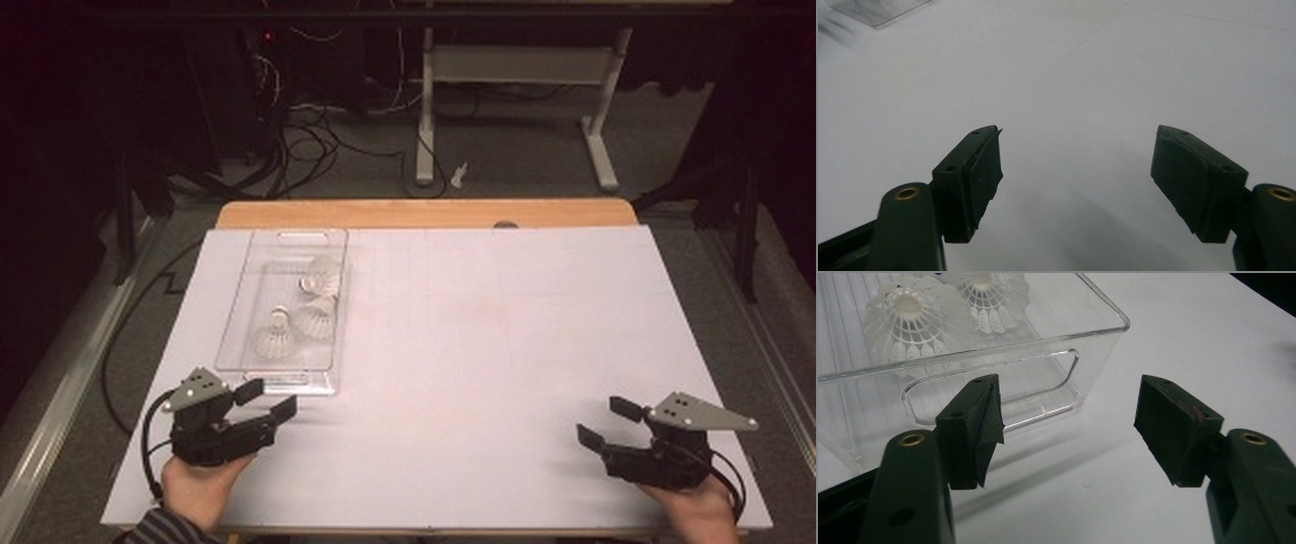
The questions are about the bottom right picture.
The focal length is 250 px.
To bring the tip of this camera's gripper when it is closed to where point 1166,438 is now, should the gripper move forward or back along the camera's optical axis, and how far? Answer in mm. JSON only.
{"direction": "back", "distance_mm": 18}

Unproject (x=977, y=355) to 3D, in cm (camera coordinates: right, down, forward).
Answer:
(-3.2, -2.1, 9.7)

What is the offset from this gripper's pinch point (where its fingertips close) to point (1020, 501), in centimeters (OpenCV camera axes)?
(-2.6, 5.8, 3.3)

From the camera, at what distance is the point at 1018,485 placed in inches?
5.75

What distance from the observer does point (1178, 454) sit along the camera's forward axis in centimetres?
8.4

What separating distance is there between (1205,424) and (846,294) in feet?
0.90

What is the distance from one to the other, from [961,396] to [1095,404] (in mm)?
132

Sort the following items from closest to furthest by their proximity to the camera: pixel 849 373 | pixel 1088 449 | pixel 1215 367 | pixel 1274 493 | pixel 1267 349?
pixel 1274 493
pixel 849 373
pixel 1088 449
pixel 1215 367
pixel 1267 349

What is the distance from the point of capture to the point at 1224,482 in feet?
0.23

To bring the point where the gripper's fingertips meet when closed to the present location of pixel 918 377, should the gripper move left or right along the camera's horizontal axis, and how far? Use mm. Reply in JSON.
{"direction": "left", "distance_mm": 59}

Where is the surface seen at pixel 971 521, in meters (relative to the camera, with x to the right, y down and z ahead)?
(-0.045, 0.059, 0.129)

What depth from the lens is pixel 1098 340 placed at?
12.9cm

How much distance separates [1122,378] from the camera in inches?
9.07

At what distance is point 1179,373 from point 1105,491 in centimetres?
16.7

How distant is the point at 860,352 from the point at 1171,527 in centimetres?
24.4

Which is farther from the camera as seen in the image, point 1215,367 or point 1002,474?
point 1215,367

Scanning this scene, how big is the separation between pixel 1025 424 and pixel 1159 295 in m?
0.32

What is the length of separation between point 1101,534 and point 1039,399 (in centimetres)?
10.1

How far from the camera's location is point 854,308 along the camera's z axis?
0.20 m

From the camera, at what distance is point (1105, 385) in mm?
219

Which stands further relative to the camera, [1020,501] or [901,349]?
[901,349]

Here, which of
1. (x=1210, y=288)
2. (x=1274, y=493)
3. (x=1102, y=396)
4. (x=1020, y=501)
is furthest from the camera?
(x=1210, y=288)

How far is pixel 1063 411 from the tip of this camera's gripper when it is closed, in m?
0.08

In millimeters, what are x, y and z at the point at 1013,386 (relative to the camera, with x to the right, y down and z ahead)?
(-34, -17, 190)

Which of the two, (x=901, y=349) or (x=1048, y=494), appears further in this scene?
(x=901, y=349)

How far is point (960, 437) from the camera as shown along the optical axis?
75 mm

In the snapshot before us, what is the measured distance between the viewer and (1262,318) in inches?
16.44
